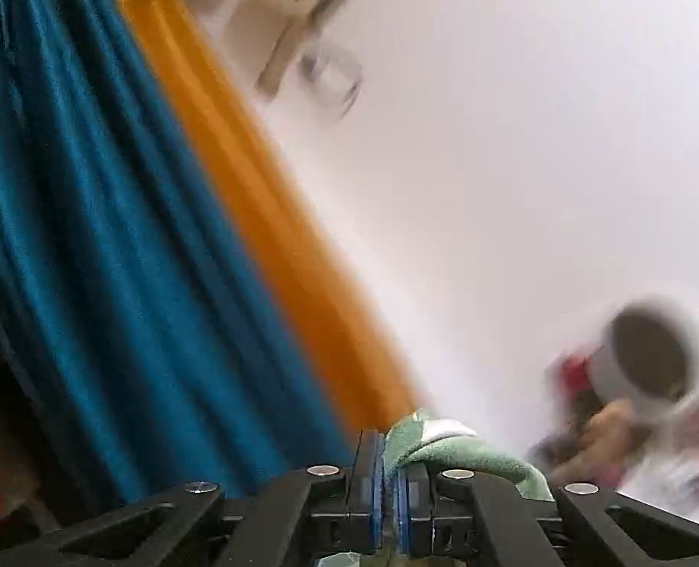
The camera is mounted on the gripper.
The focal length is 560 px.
Query: distance camera point (599, 344)
Result: 39.1 inches
Query: From this vantage point, how far off is point (21, 227)?
Result: 27.1 inches
Query: Please tell me the depth of point (49, 408) as seen from the camera.
Result: 24.9 inches
Query: Need to know if point (483, 377) is further from the camera than point (290, 496).
Result: yes
Query: Please report the distance between the lens and point (391, 67).
Result: 47.5 inches
Query: Tell me the distance from the viewpoint to point (485, 80).
Result: 42.6 inches
Query: Judging from the image, how far is point (391, 67) from point (290, 496)?
Result: 48.5 inches
